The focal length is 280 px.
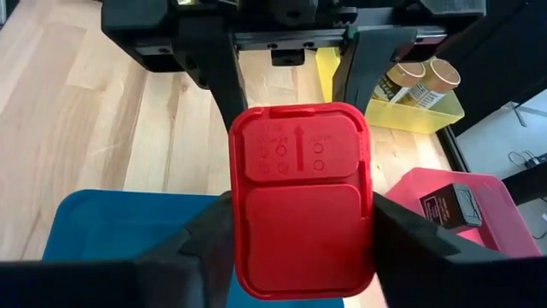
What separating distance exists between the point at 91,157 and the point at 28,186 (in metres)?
0.062

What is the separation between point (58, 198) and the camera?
0.288 metres

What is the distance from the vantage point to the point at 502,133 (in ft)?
7.316

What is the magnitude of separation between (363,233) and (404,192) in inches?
13.16

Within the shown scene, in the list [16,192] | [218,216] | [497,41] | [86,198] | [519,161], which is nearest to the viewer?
[218,216]

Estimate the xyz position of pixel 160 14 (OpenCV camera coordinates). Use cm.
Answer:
(-5.3, -6.4, 12.6)

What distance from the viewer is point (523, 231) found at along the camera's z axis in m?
0.400

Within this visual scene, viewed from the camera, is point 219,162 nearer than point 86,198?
No

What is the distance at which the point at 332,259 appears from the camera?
92 mm

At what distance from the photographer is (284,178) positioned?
9.2 centimetres

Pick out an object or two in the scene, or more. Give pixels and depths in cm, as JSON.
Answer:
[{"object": "red lid", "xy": [301, 198], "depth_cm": 9.2}]

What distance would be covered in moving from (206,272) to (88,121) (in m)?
0.354

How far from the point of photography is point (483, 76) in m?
1.426

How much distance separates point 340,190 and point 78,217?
0.263 m

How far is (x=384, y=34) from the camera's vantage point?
0.419 feet

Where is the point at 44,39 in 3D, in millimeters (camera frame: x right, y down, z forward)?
(-315, -157, 375)

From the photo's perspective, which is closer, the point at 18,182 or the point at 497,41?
the point at 18,182

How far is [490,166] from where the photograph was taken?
1.962 metres
